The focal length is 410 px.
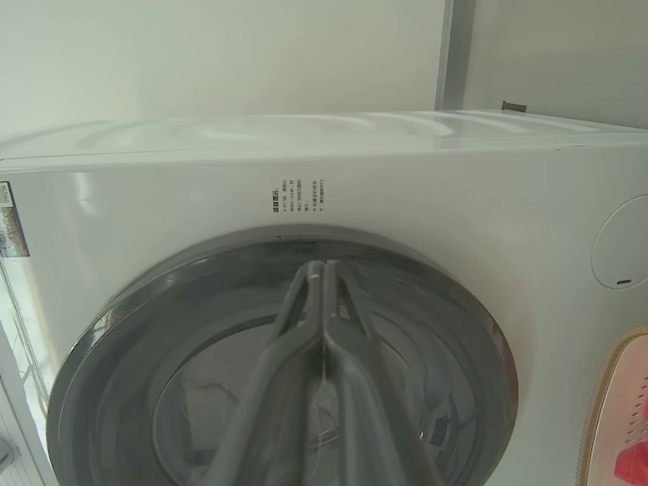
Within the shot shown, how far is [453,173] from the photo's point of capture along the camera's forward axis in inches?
15.65

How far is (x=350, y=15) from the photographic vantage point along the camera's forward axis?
2.865ft

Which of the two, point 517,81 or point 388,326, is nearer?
point 388,326

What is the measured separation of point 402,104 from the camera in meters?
0.941

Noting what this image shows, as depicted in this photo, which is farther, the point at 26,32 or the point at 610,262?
the point at 26,32

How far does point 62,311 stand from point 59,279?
0.035 metres

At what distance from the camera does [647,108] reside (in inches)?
20.23

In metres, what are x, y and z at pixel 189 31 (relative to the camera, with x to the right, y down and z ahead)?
(-0.269, -0.426, 0.854)

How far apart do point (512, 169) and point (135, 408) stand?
1.487 ft

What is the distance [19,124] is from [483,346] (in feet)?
3.196

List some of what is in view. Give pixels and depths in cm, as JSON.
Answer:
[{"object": "basket", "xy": [607, 398], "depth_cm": 40.4}]

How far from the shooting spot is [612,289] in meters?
0.451

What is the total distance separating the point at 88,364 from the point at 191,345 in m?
0.090

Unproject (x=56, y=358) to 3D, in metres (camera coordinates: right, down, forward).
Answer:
(-0.272, 0.118, 0.418)

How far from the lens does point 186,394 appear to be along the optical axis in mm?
452

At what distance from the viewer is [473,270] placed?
0.427 meters

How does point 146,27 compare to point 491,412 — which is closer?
point 491,412

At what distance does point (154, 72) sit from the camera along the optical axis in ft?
2.852
